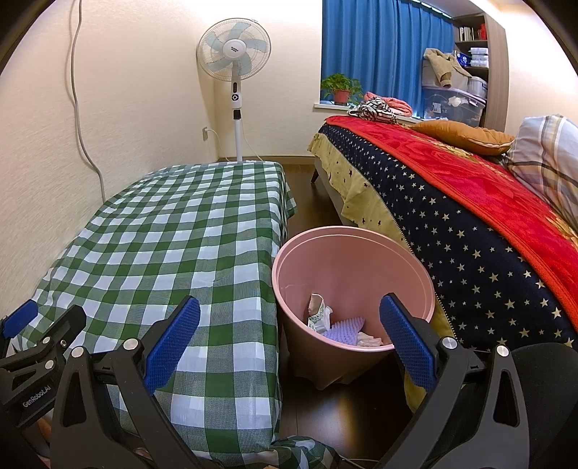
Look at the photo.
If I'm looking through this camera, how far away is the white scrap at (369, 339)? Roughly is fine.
approximately 0.39 metres
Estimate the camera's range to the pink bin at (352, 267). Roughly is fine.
approximately 0.43 metres
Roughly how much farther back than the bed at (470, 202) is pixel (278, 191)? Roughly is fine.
approximately 0.26 metres
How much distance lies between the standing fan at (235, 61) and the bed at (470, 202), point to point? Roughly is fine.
approximately 1.38 metres
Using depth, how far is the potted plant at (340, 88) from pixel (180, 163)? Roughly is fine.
approximately 1.42 metres
